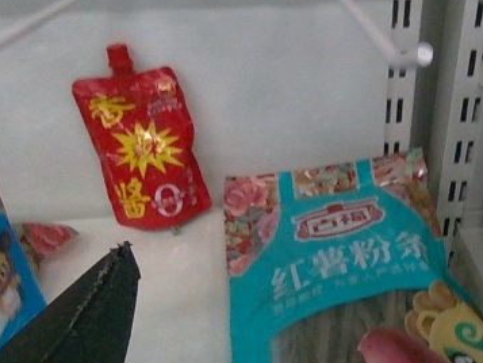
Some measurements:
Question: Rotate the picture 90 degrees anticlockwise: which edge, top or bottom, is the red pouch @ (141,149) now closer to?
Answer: bottom

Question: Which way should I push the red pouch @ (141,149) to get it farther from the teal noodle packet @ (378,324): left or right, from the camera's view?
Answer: left

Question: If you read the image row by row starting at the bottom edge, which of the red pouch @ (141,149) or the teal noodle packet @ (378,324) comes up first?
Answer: the teal noodle packet

